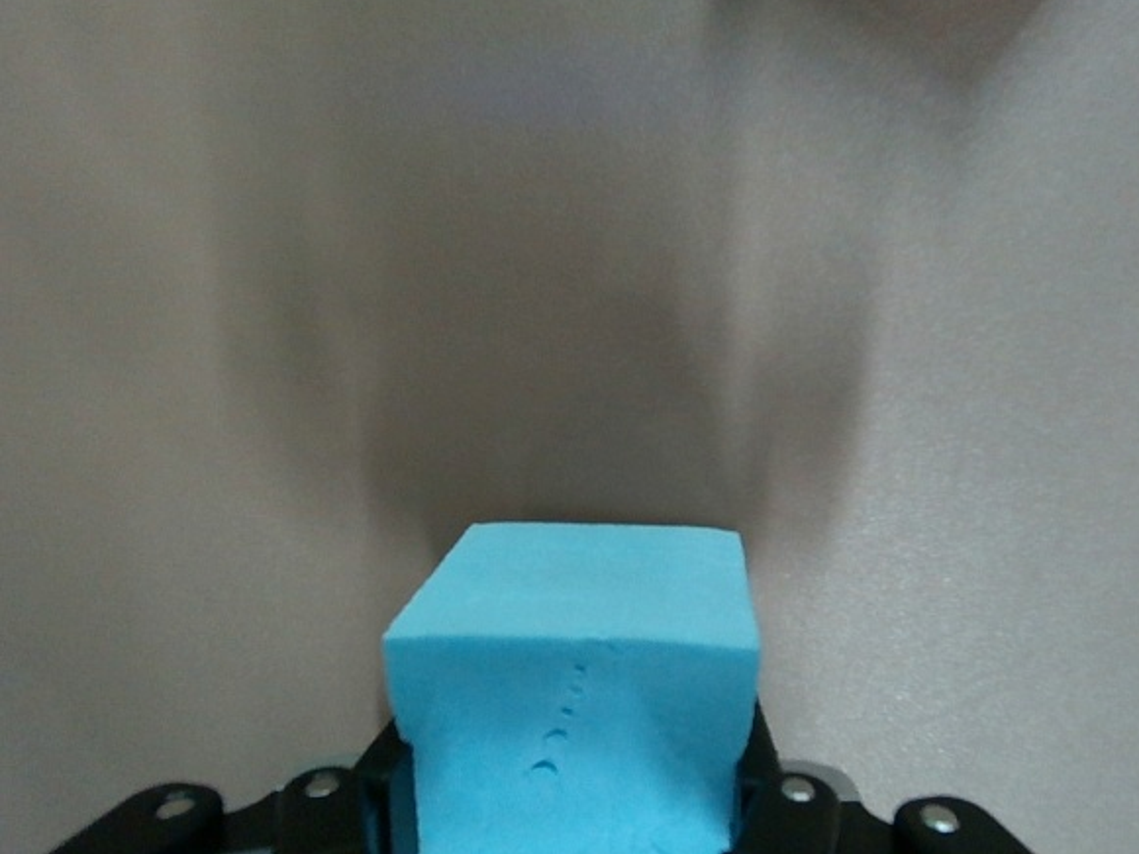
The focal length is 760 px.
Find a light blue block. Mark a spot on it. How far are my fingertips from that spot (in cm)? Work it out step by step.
Where the fingertips would meet: pixel (585, 744), depth ≈ 16.4 cm
Light blue block: pixel (573, 663), depth ≈ 11.8 cm
Forward = object depth - fingertip depth = 11.8 - 16.4 = -4.6 cm
Right of the fingertips ≈ 0.1 cm
Down from the fingertips ≈ -3.0 cm
Distance = √(forward² + right² + down²) = √((-4.6)² + 0.1² + (-3.0)²) = 5.5 cm
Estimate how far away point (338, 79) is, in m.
0.16
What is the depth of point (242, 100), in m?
0.17
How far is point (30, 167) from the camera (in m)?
0.18
